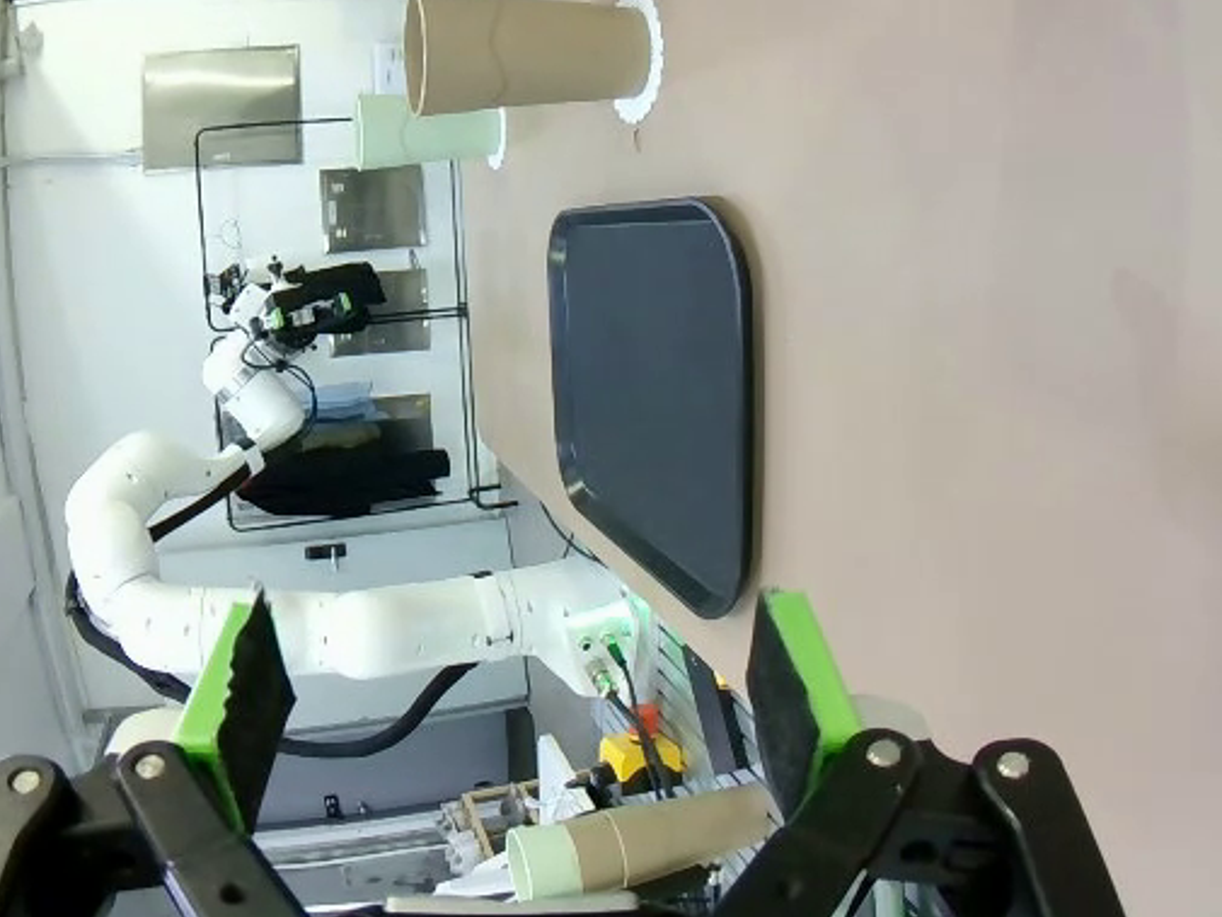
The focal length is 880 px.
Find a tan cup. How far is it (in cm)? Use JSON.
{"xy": [480, 49], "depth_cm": 53.0}
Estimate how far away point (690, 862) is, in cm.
74.1
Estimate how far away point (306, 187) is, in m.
4.155
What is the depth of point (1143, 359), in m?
0.229
